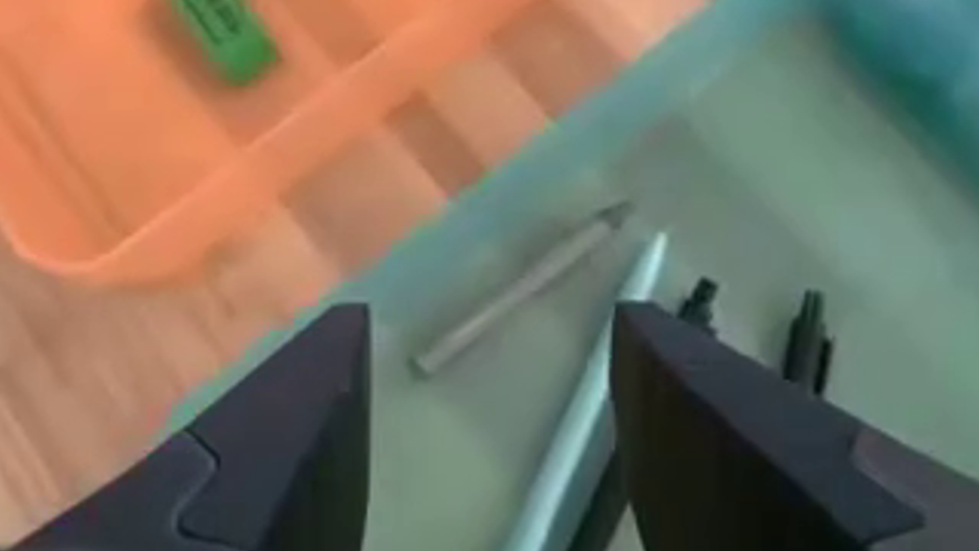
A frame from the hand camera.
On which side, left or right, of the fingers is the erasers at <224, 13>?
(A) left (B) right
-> A
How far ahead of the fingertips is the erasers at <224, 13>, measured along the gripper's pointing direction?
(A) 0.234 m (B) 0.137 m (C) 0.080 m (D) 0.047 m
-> A
